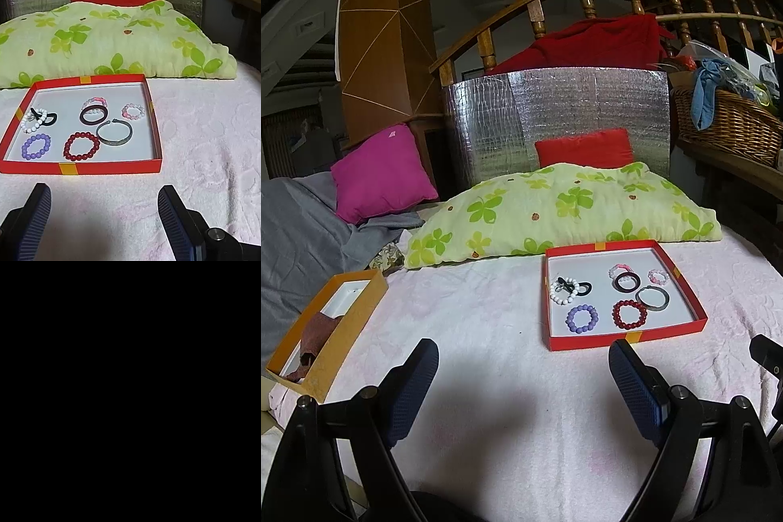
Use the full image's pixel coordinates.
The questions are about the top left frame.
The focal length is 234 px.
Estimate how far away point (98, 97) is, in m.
0.514
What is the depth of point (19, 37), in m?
0.590
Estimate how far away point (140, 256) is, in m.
0.248
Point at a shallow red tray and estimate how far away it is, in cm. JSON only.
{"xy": [79, 167], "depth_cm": 34.1}
